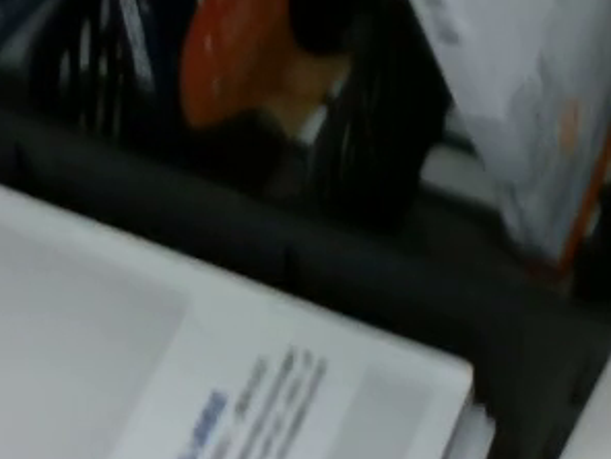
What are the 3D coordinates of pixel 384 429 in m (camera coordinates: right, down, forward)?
(0.020, 0.051, 0.317)

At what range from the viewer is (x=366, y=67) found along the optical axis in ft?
1.138

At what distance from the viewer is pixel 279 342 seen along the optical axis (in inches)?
13.00

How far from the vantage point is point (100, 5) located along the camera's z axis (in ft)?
1.196

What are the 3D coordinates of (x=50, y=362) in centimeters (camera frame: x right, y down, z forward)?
(-6.7, 3.5, 32.6)

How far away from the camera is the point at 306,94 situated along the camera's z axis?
43.8cm

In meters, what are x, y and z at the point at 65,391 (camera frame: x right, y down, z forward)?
(-0.063, 0.042, 0.321)

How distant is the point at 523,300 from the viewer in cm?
30.4

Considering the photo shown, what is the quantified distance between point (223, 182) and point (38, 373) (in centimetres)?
7.0

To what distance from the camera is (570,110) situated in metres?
0.364

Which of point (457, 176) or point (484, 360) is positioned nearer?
point (484, 360)

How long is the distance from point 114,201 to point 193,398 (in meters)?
0.061

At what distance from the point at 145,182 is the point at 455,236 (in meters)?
0.129

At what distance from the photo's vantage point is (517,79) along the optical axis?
1.061 feet

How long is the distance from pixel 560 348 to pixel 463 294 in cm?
2.7

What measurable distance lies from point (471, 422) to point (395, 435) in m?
0.032

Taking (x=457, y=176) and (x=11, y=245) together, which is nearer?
(x=11, y=245)

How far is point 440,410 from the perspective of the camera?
319mm

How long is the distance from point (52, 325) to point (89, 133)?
0.052 metres

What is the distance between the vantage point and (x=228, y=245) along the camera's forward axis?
1.106 feet
